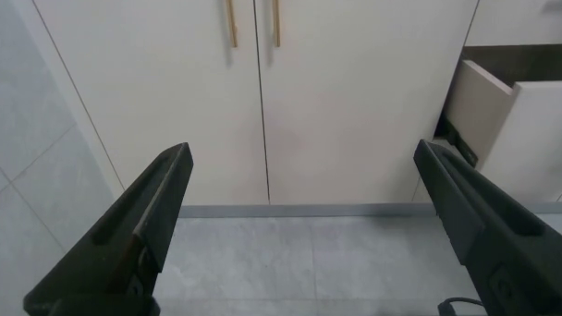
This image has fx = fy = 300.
<question>I want to know how far point column 407, row 18 is from the camera. (Unit: centimeters) No need to be exact.</question>
<answer>57 cm.</answer>
<question>So is point column 206, row 223 further from the camera than 210 cm, would you say?</question>
<answer>No.</answer>
<question>What's the straight distance from point column 206, row 223 over to point column 407, row 18, in centimeters? No need to be exact.</question>
<answer>77 cm.</answer>
<question>For this image, is the camera closer to point column 487, row 115 or not, when compared with point column 376, row 97?</question>
<answer>Yes.</answer>
<question>Is distance camera to point column 204, row 99 smaller than 170 cm?</question>
<answer>Yes.</answer>
<question>Where along the depth axis is point column 222, row 33, counting from the camera, in centimeters? No need to be exact.</question>
<answer>58 cm.</answer>
<question>please estimate depth for point column 389, row 47
(Unit: centimeters) No need to be exact.</question>
<answer>60 cm.</answer>
